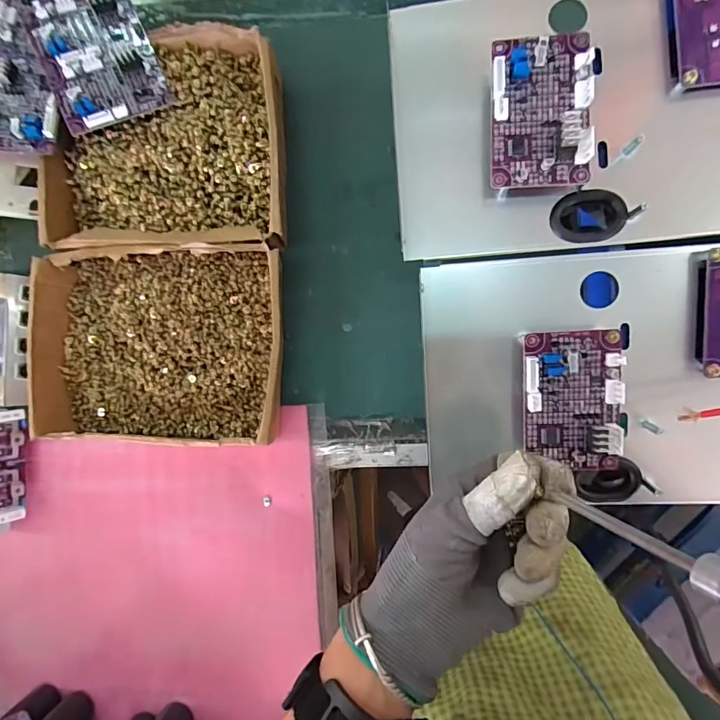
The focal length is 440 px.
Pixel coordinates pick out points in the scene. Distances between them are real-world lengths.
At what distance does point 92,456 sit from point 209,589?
0.177 m

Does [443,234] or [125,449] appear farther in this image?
[125,449]

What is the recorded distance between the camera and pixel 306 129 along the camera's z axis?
41.5 centimetres

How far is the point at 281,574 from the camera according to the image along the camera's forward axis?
418mm

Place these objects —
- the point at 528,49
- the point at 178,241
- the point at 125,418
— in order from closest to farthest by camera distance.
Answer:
1. the point at 528,49
2. the point at 178,241
3. the point at 125,418

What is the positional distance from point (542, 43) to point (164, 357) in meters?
0.365

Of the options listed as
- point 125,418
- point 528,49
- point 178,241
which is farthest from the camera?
point 125,418

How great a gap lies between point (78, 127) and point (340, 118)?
0.228m

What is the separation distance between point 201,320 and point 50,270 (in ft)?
0.497

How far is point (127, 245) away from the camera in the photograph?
1.282ft

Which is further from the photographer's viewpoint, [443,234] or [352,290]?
[352,290]

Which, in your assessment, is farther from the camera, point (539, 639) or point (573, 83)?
point (539, 639)

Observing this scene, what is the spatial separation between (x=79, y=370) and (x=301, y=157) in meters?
0.293

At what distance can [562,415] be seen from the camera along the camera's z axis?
0.287 metres

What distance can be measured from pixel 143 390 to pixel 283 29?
36.7 centimetres

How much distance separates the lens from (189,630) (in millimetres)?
447

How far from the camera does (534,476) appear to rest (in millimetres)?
206

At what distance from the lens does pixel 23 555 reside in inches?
18.54

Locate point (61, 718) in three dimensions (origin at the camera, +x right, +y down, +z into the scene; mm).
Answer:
(-292, 351, 427)

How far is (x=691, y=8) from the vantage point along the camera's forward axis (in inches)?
10.86

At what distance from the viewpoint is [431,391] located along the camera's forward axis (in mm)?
322

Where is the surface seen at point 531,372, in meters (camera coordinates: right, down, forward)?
(0.110, 0.008, 0.281)

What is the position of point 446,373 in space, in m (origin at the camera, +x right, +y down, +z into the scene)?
(0.074, 0.012, 0.374)
